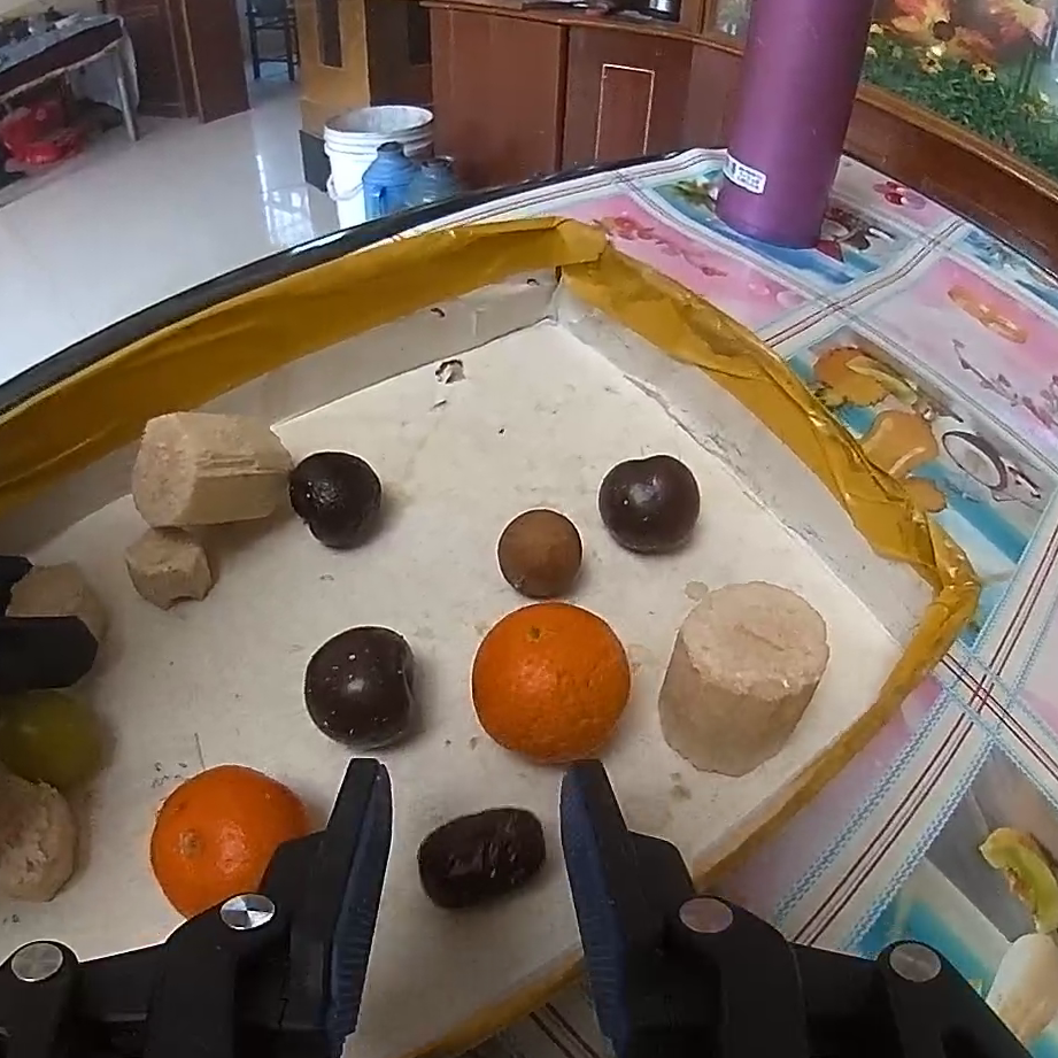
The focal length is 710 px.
Question: Is it true or false that the purple flask at x=762, y=179 lies on the side of the dark wrinkled date at x=487, y=854 opposite the right?
Answer: false

Question: Would rotating the camera to the right push the purple flask at x=762, y=179 further from the centre of view?
Answer: no

